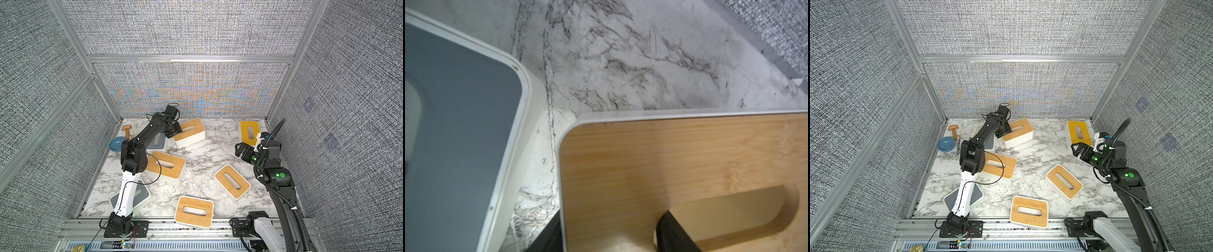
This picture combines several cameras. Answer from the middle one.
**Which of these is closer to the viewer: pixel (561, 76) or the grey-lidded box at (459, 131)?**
The grey-lidded box at (459, 131) is closer to the camera.

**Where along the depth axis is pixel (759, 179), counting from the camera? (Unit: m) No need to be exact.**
Pixel (759, 179) sits about 0.09 m away.

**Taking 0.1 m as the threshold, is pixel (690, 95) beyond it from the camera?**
Yes

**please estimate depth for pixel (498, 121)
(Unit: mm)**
Pixel (498, 121) sits about 84 mm away.

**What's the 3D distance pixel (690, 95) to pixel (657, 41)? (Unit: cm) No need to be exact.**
My estimate is 8 cm.

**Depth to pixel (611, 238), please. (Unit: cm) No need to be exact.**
Pixel (611, 238) sits about 7 cm away.

